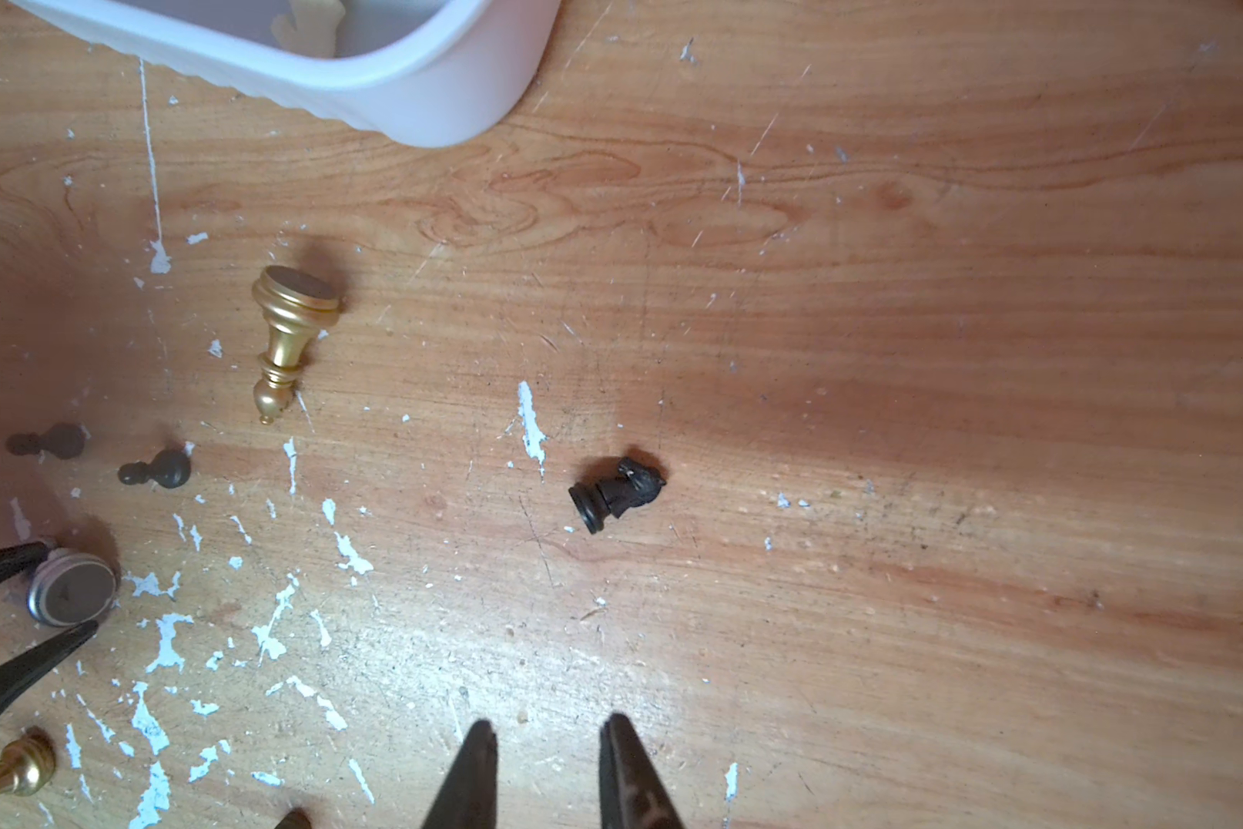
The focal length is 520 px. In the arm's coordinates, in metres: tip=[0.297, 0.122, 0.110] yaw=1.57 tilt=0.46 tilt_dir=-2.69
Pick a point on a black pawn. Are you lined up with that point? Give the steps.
Black pawn: pixel (169, 467)
Where the gripper would land: (611, 584)
Offset right in the picture ~ -0.187 m
Offset up in the picture ~ 0.037 m
Picture right, in the arm's axes = (cos(yaw), sin(yaw)) = (cos(1.57), sin(1.57)) = (0.001, 1.000)
Picture up, in the arm's axes = (-sin(yaw), cos(yaw)) = (-1.000, 0.001)
Move = offset right * picture right + offset up * picture up = -0.187 * (0.001, 1.000) + 0.037 * (-1.000, 0.001) = (-0.037, -0.187) m
New position = tip + move = (0.297, 0.122) + (-0.037, -0.187) = (0.260, -0.065) m
Length of the move = sqrt((-0.037)**2 + (-0.187)**2) = 0.191 m
Lined up (within 0.02 m)? 0.191 >= 0.02, so no
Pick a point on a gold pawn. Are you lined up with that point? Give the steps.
Gold pawn: pixel (298, 300)
Where the gripper would land: (611, 584)
Offset right in the picture ~ -0.108 m
Offset up in the picture ~ 0.095 m
Picture right, in the arm's axes = (cos(yaw), sin(yaw)) = (cos(1.57), sin(1.57)) = (0.001, 1.000)
Picture up, in the arm's axes = (-sin(yaw), cos(yaw)) = (-1.000, 0.001)
Move = offset right * picture right + offset up * picture up = -0.108 * (0.001, 1.000) + 0.095 * (-1.000, 0.001) = (-0.095, -0.108) m
New position = tip + move = (0.297, 0.122) + (-0.095, -0.108) = (0.202, 0.014) m
Length of the move = sqrt((-0.095)**2 + (-0.108)**2) = 0.144 m
Lined up (within 0.02 m)? 0.144 >= 0.02, so no
